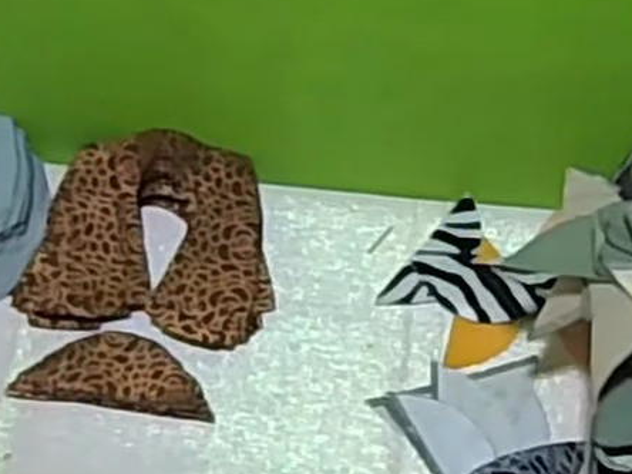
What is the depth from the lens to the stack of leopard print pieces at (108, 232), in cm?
73.2
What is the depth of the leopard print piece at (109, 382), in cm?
69.9
